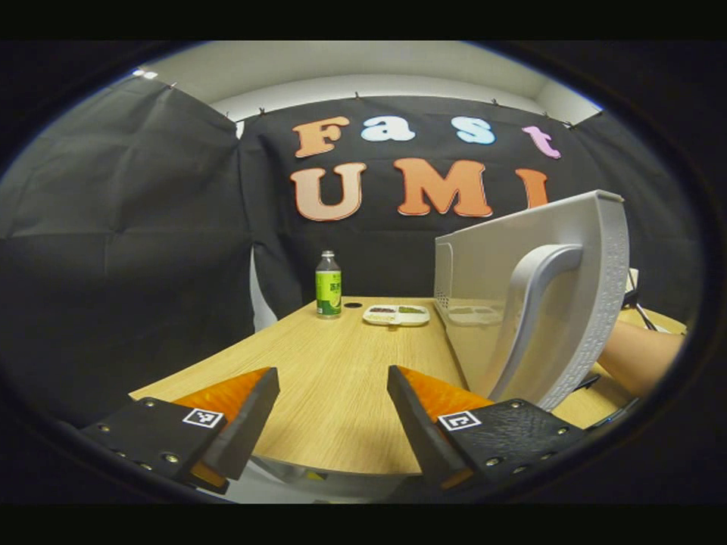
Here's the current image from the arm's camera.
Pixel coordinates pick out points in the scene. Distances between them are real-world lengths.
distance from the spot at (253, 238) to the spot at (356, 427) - 1.016 metres.
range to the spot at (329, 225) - 0.951 metres.
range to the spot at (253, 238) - 1.007 metres.
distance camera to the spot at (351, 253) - 0.949 metres.
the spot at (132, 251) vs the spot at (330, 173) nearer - The spot at (132, 251).
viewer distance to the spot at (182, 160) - 0.608 metres.
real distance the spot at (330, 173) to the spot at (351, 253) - 0.394 metres.
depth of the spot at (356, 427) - 0.193 metres.
